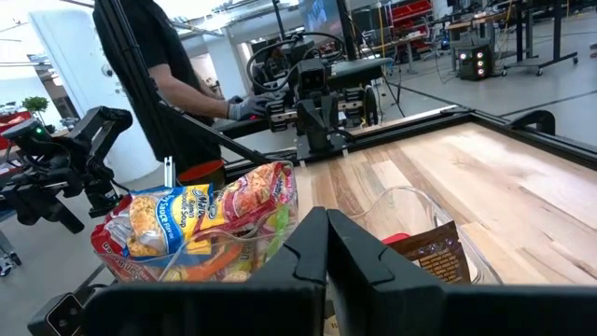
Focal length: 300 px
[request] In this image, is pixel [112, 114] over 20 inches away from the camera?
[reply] yes
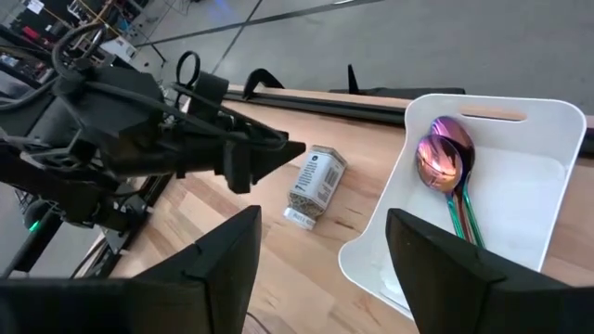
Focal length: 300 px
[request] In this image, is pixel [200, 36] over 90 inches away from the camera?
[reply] yes
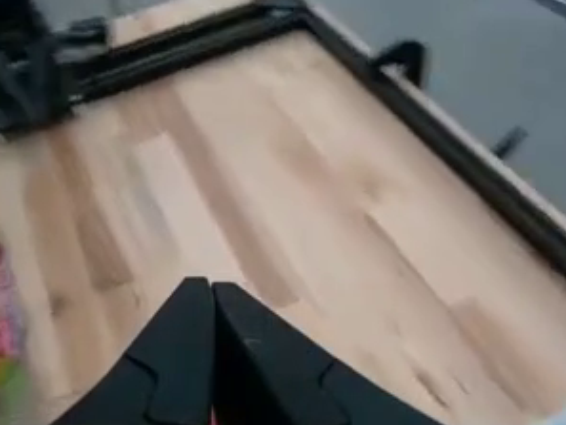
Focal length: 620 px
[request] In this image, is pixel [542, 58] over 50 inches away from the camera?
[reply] yes
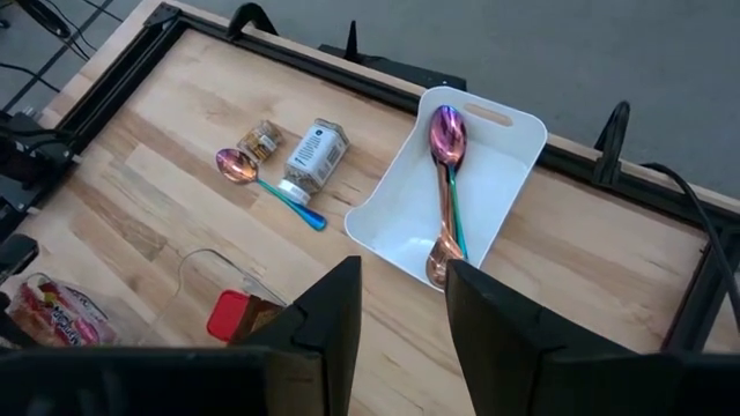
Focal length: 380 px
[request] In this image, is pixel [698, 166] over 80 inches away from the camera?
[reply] no
